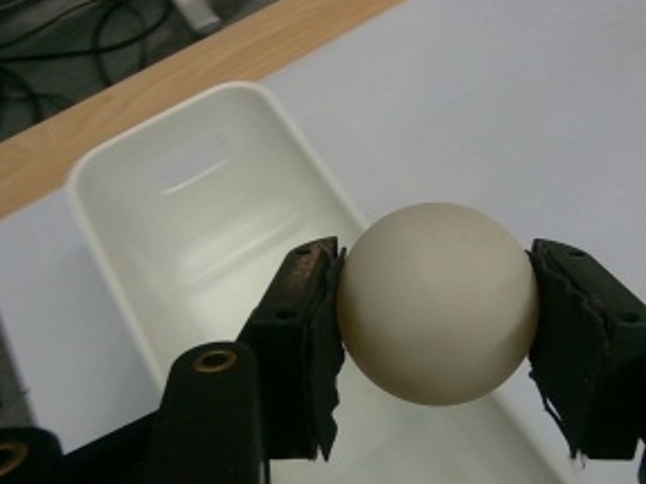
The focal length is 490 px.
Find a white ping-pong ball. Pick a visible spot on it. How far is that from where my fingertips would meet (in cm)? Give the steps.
Where the fingertips would meet: at (431, 296), depth ≈ 11.4 cm
White ping-pong ball: at (437, 291), depth ≈ 7.4 cm
Ahead = object depth - fingertip depth = 7.4 - 11.4 = -4.0 cm
Right of the fingertips ≈ -0.2 cm
Down from the fingertips ≈ -0.3 cm
Distance = √(ahead² + right² + down²) = √((-4.0)² + (-0.2)² + (-0.3)²) = 4.0 cm
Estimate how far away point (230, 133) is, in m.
0.25
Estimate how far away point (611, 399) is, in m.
0.07
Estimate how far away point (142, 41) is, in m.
1.35
